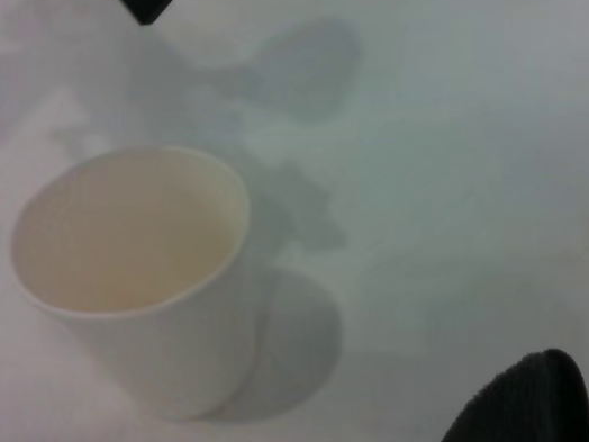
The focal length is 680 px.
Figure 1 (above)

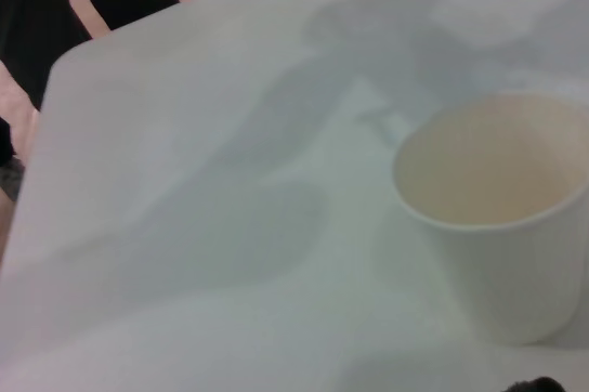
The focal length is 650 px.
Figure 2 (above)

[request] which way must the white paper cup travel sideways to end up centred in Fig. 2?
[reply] left
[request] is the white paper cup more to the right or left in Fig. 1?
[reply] left
